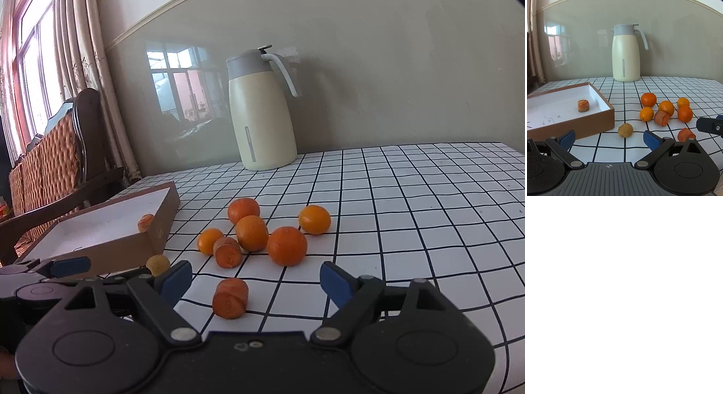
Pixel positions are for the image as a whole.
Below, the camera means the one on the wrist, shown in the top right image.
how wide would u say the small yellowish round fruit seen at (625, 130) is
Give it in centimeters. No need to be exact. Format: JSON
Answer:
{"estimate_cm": 3}
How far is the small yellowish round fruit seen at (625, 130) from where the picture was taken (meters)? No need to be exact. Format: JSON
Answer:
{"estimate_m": 0.19}
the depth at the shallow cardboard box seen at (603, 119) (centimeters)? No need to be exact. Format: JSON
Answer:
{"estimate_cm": 20}
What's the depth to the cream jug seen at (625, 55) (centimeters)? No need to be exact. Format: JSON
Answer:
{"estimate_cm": 44}
